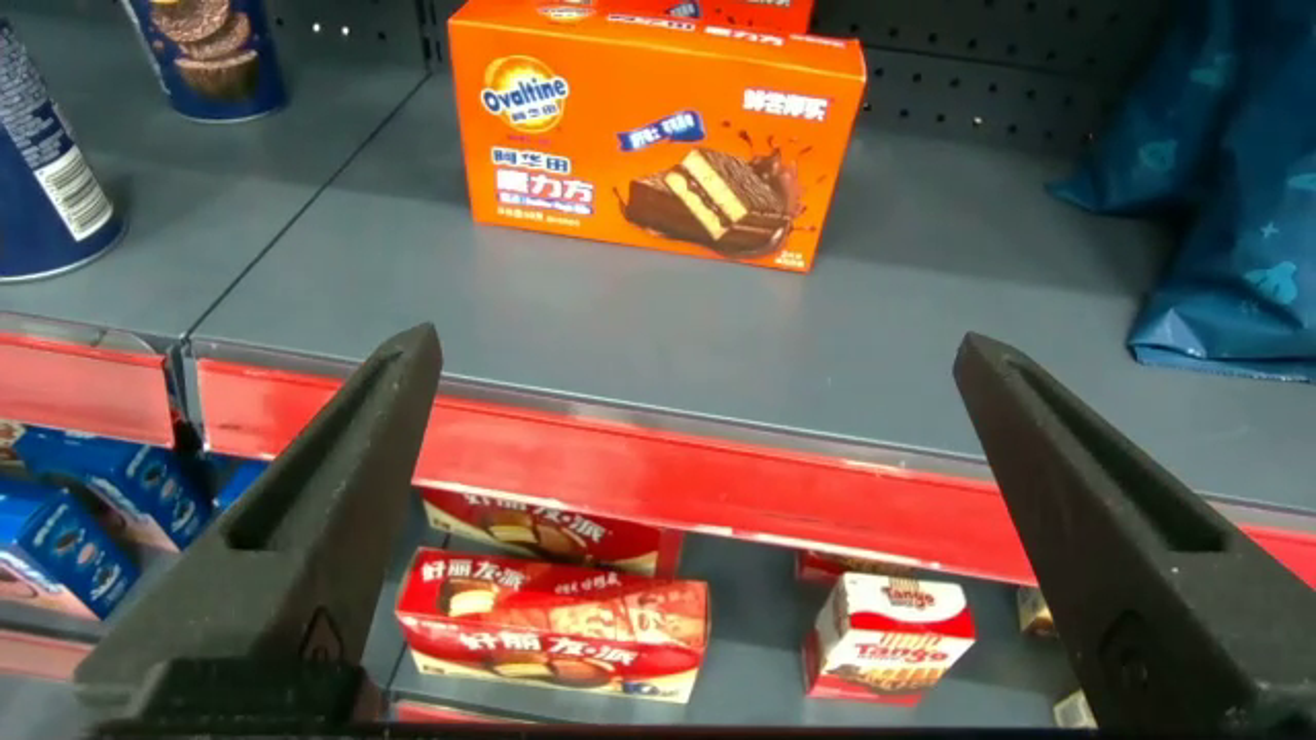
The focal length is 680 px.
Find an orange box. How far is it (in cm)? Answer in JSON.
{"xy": [654, 124], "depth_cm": 29.4}
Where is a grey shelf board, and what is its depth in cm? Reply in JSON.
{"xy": [654, 336], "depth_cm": 30.2}
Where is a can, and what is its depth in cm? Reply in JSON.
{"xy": [208, 40], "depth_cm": 38.0}
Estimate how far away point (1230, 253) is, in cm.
30.4
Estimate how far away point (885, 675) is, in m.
0.556
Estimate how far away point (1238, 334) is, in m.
0.307
